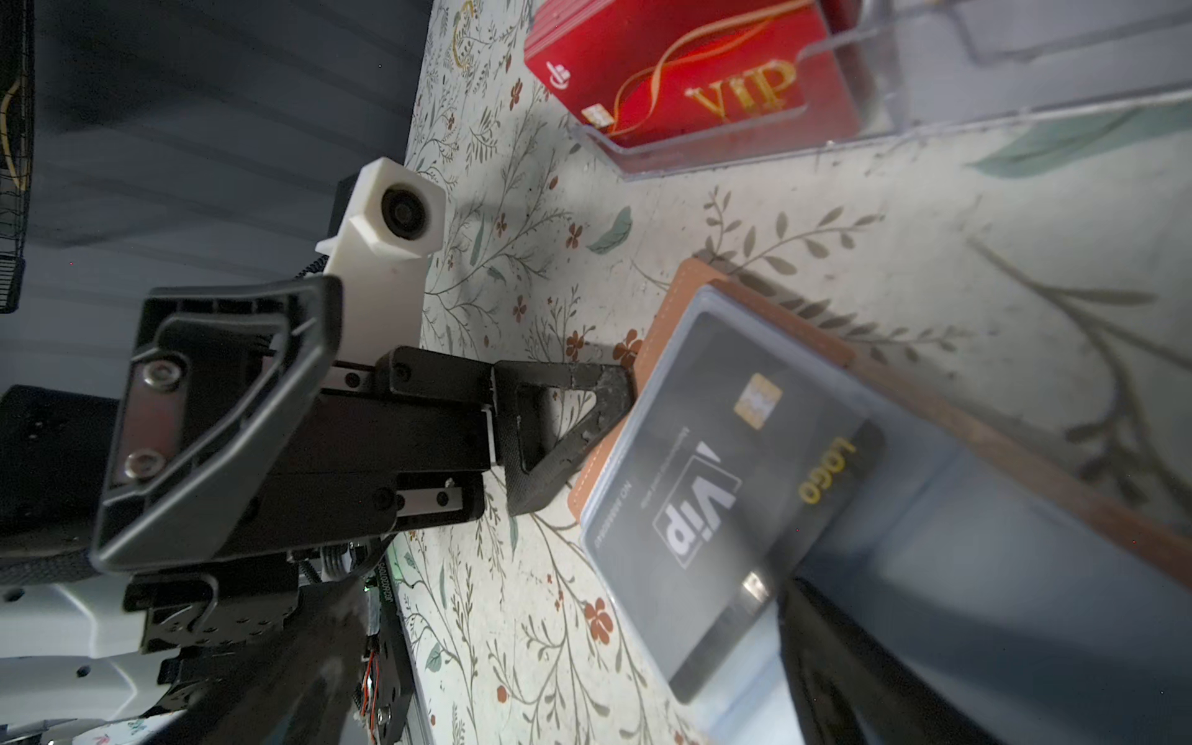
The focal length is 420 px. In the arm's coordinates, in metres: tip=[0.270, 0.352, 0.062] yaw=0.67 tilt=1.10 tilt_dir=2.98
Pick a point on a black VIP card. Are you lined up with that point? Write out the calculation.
Black VIP card: at (728, 491)
Going straight down, the gripper lands at: (678, 577)
Gap right in the image ≈ 0.019 m
Gap up in the image ≈ 0.022 m
Image right, in the arm's axes = (cos(yaw), sin(yaw)) = (cos(0.67), sin(0.67)) = (0.784, 0.621)
Image up, in the arm's axes = (-sin(yaw), cos(yaw)) = (-0.621, 0.784)
Move = gap right * image right + gap up * image up = 0.019 * (0.784, 0.621) + 0.022 * (-0.621, 0.784) = (0.001, 0.029) m
New position = tip + move = (0.270, 0.352) + (0.001, 0.029) = (0.271, 0.381) m
Length of the move = sqrt(0.001^2 + 0.029^2) = 0.029 m
Lined up (within 0.02 m)? 0.029 >= 0.02, so no
